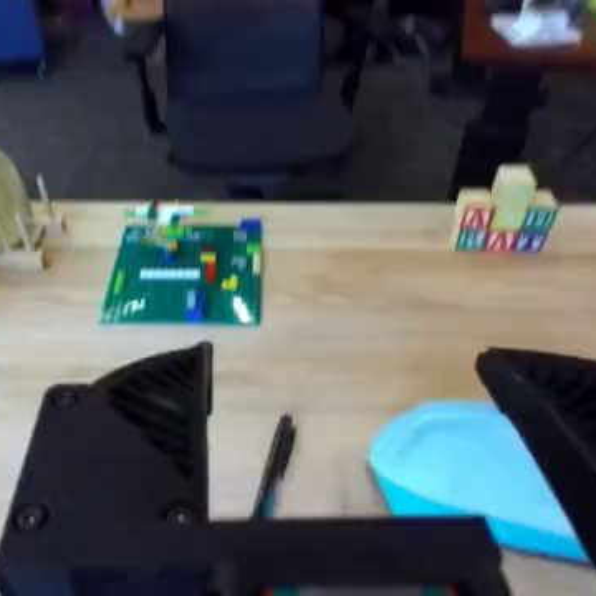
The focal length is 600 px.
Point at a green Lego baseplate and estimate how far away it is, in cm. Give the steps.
Position in the image: (159, 287)
Edges: (111, 275), (262, 275)
Span in pixels = 262 − 111 = 151 px
Physical span ≈ 16.2 cm
Depth = focal length × physical span ÷ span in pixels = 600 × 16.2 ÷ 151 = 64.4 cm
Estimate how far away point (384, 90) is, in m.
3.111
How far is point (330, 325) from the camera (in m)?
0.590
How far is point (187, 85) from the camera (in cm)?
185.8
